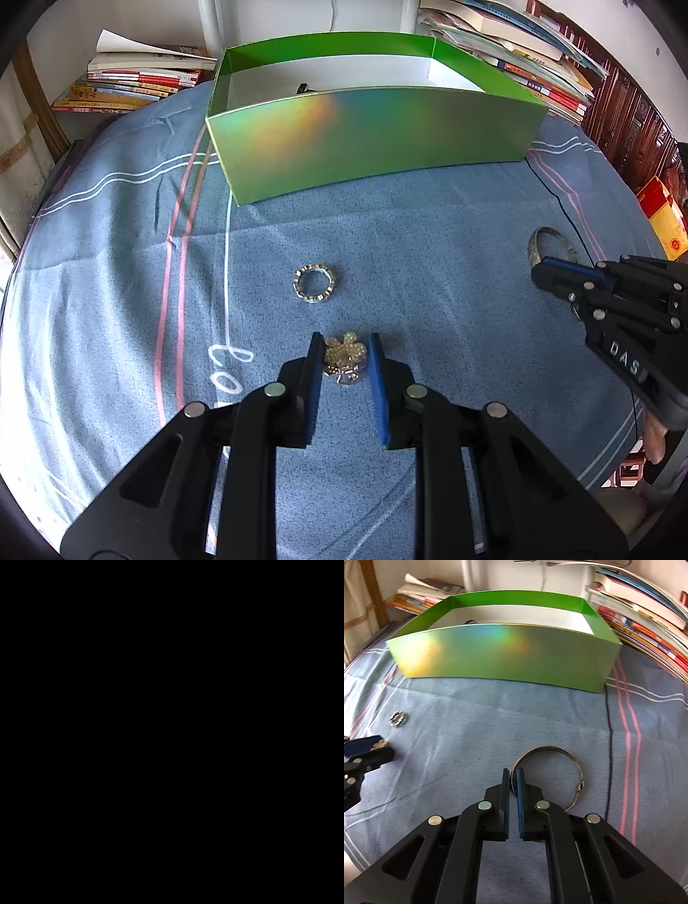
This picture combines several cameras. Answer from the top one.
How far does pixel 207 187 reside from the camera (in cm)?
18.1

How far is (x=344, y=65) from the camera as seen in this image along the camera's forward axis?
25.5cm

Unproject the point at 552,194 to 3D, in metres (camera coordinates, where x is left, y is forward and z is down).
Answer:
(-0.207, 0.192, -0.079)

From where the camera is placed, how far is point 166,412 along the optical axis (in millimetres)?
105

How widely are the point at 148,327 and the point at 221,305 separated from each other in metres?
0.054

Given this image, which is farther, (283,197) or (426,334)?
(283,197)

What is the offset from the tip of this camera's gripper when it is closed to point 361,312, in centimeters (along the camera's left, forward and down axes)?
(-1.0, 0.7, -1.5)

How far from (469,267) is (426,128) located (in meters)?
0.097

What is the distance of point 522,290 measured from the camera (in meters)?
0.145

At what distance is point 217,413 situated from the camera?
67mm

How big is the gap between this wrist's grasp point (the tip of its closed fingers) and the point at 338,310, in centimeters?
1.8

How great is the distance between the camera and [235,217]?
0.167 m

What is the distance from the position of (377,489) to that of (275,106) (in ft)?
0.639

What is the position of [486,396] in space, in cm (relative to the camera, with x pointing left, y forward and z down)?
(-7.6, 11.5, 6.6)

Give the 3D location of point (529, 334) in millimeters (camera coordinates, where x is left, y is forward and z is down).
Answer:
(-114, 131, 38)

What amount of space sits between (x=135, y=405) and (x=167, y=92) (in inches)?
16.57

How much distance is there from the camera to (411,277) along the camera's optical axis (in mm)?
148

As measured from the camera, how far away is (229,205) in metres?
0.172

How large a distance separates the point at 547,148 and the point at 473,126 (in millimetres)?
184

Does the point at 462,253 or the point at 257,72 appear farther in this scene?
the point at 257,72

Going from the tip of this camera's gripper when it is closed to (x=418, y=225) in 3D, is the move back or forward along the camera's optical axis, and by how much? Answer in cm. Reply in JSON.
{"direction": "forward", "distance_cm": 3.5}

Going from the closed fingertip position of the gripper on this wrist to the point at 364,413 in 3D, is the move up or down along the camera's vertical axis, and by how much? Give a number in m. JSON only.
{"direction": "down", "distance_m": 0.032}

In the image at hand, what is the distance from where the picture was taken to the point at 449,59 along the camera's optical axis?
0.238 metres

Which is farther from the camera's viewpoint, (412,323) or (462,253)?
(462,253)

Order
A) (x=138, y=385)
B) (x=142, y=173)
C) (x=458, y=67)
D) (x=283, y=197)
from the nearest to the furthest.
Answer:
1. (x=138, y=385)
2. (x=283, y=197)
3. (x=142, y=173)
4. (x=458, y=67)

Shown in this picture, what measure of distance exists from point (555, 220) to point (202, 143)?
0.338 m

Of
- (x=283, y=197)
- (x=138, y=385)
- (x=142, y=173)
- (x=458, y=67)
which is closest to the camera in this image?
(x=138, y=385)
